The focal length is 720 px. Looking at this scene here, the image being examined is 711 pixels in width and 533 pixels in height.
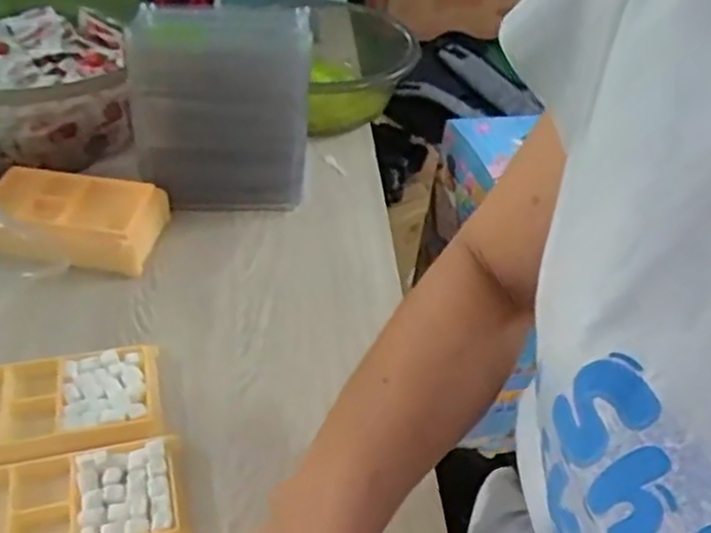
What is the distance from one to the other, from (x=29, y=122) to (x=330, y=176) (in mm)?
278

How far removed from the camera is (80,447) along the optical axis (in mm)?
452

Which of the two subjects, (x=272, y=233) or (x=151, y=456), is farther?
(x=272, y=233)

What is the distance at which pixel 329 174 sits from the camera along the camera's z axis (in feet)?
2.39

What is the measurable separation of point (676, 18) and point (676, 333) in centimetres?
9.5

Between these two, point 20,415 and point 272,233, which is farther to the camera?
point 272,233

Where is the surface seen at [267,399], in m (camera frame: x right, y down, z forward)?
(-0.061, 0.091, 0.494)

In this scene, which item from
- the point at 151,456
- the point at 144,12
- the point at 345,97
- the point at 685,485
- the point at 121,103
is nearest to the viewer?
the point at 685,485

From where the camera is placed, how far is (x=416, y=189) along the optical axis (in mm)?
1305

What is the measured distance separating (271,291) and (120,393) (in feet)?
0.49

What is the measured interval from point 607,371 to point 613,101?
0.291 ft

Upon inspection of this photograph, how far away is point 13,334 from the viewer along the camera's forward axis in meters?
0.51

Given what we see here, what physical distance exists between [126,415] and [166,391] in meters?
0.03

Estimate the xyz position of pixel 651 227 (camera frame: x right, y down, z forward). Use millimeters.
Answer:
(89, -12, 217)

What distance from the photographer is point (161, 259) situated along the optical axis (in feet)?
1.99

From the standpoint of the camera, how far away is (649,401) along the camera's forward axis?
0.21m

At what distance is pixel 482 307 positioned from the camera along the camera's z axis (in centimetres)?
39.0

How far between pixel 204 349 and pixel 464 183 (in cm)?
33.9

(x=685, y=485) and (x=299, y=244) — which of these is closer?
(x=685, y=485)

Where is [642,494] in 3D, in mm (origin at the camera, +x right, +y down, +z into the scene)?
(84, 67, 210)

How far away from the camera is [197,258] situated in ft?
2.01

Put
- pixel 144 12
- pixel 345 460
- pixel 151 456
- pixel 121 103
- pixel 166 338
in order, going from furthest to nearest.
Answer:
pixel 121 103
pixel 144 12
pixel 166 338
pixel 151 456
pixel 345 460

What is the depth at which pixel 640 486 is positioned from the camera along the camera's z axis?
0.692ft
